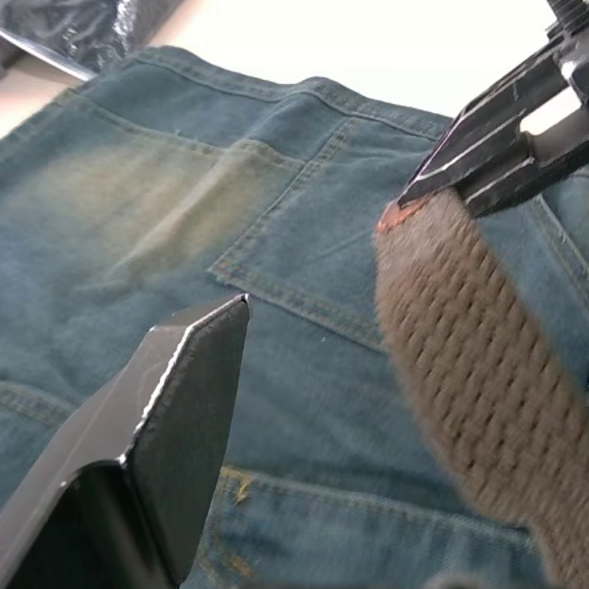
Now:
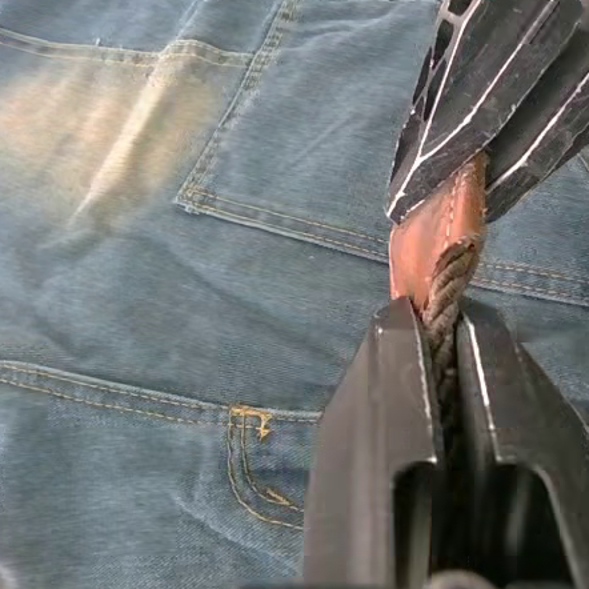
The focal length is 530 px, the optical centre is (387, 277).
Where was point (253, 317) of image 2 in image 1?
[256, 384]
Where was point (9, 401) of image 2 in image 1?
[3, 423]
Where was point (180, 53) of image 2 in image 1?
[244, 150]
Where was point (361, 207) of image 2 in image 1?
[377, 303]
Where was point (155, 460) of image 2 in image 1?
hidden
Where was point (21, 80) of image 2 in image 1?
[103, 150]
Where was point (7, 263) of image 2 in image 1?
[41, 297]
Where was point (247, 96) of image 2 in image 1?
[293, 194]
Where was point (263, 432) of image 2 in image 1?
[240, 497]
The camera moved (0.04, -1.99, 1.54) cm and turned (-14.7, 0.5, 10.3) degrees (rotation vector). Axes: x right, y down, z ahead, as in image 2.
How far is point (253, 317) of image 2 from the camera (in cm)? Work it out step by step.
In image 1: (256, 384)
Lens distortion: small
Corrected for the turn = (256, 384) rotated by (14.7, -0.5, -10.3) degrees = (263, 269)
Disparity in y = 269 − 317 = -48 px
Pixels from centre = 269 − 277 = -8 px
Depth = (focal length × move down − pixels from centre × move ahead) / disparity = (530 × (-1.99) − (-8) × 1.54) / (-48) = (-1054.7 − (-12.32)) / (-48) = -1042.38 / (-48) = 21.7 cm
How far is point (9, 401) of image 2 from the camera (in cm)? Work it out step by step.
In image 1: (3, 423)
Lens distortion: small
Corrected for the turn = (3, 423) rotated by (14.7, -0.5, -10.3) degrees = (35, 348)
Disparity in y = 348 − 401 = -53 px
Pixels from centre = 348 − 277 = 71 px
Depth = (focal length × move down − pixels from centre × move ahead) / disparity = (530 × (-1.99) − 71 × 1.54) / (-53) = (-1054.7 − 109.34) / (-53) = -1164.04 / (-53) = 22.0 cm
